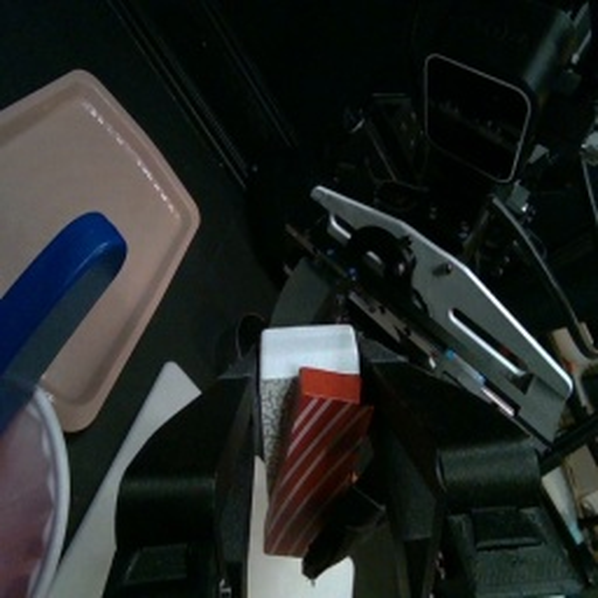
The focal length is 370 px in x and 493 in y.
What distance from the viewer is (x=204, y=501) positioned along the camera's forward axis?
7.0 cm

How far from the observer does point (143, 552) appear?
0.069 m

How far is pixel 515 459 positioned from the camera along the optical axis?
7.3 centimetres

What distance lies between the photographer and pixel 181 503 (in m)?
0.069

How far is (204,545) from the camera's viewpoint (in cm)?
7.0

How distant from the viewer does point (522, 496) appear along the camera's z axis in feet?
0.237

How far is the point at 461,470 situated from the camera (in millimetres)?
72

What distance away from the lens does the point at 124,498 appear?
0.228ft
